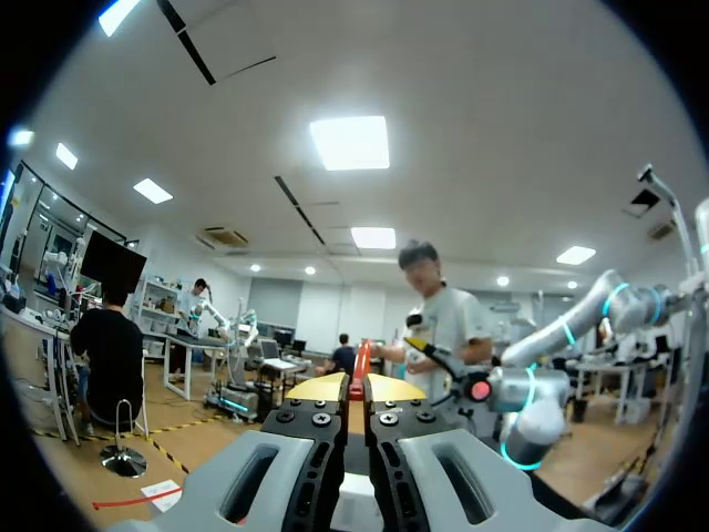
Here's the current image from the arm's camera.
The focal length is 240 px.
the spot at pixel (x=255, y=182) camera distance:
2.31 metres.
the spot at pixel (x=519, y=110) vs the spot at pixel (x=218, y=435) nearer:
The spot at pixel (x=519, y=110).
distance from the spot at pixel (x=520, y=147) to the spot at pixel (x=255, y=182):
2.70 metres.
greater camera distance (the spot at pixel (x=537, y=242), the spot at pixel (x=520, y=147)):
The spot at pixel (x=537, y=242).
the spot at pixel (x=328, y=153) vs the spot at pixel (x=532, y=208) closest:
The spot at pixel (x=328, y=153).
